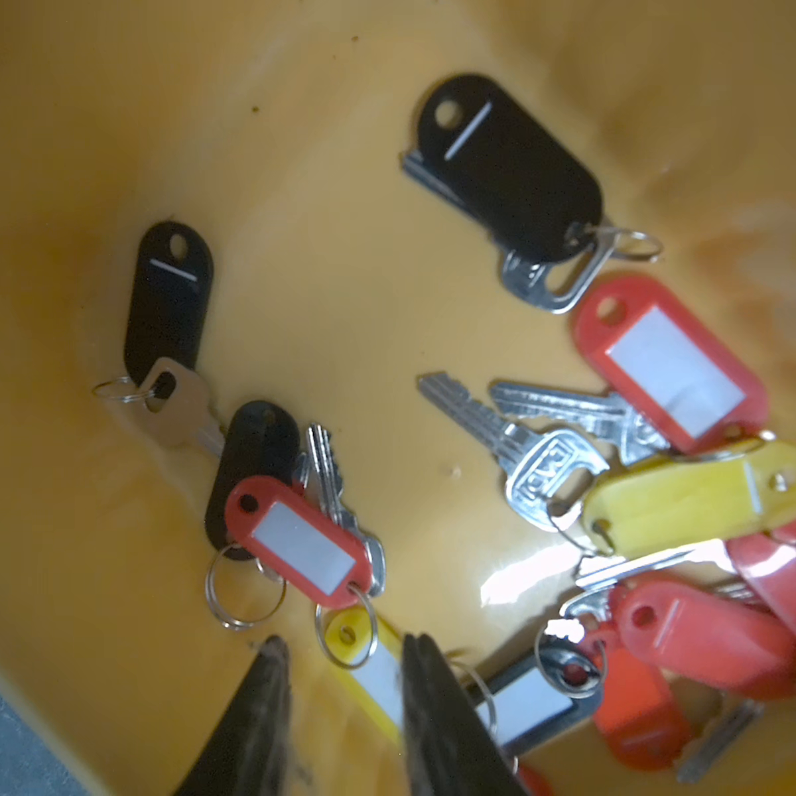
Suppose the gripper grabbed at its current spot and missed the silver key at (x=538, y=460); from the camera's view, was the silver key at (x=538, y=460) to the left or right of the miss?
right

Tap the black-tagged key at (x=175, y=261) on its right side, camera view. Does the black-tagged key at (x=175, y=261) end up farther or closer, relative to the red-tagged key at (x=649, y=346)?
farther

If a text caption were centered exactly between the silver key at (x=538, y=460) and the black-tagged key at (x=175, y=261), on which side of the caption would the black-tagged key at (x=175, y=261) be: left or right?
left

